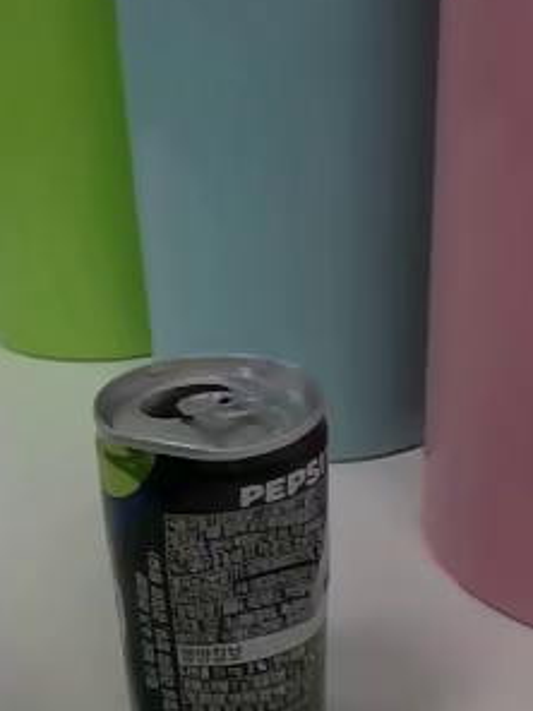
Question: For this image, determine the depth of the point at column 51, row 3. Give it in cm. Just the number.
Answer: 44.5

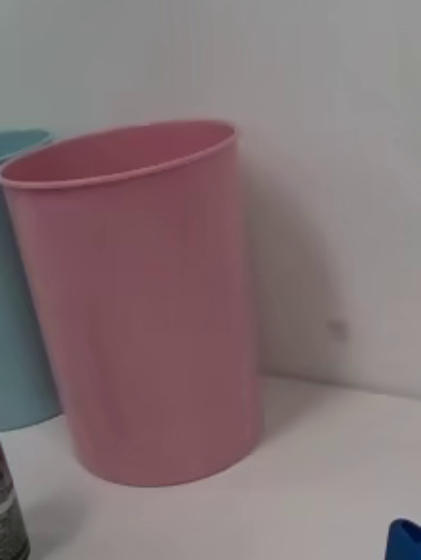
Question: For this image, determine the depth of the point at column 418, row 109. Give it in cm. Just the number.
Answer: 51.4

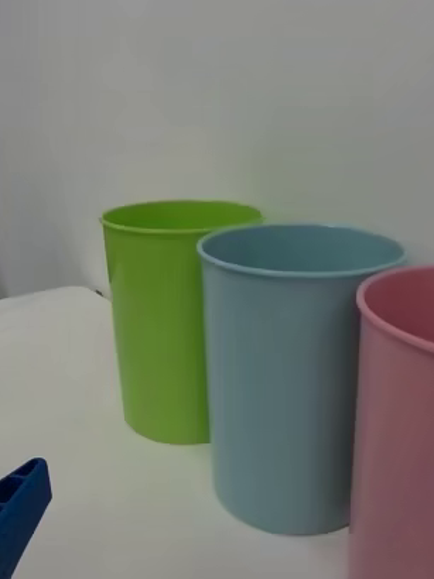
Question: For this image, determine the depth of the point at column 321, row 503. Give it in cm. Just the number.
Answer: 42.0

